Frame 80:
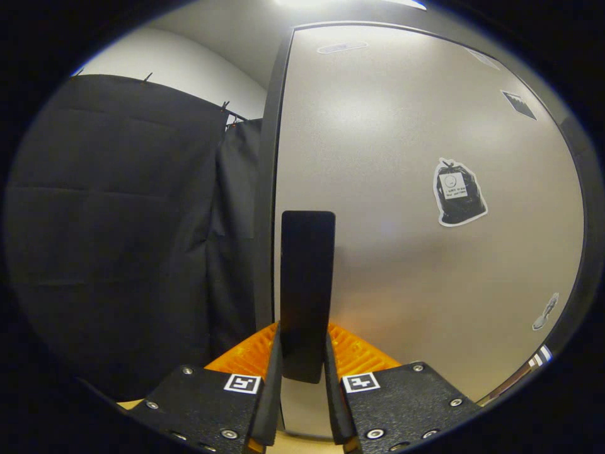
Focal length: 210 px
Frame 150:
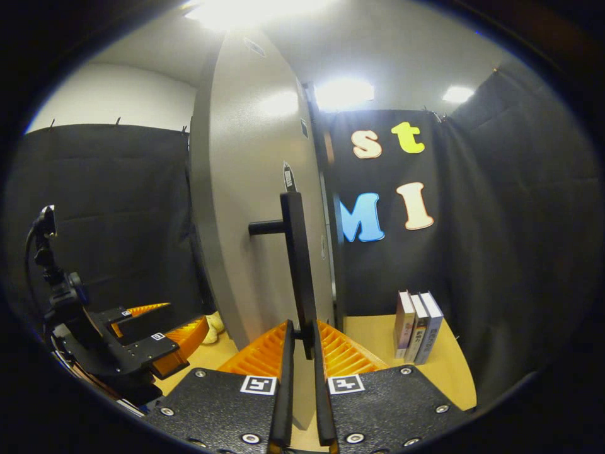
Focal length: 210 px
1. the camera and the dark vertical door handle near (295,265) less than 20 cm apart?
yep
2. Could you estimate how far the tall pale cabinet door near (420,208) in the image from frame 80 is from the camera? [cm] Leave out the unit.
12.3
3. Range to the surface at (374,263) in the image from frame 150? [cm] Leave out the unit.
78.2
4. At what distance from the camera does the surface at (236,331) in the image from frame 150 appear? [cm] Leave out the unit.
10.2
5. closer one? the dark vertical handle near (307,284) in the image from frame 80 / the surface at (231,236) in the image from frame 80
dark vertical handle near (307,284) in the image from frame 80
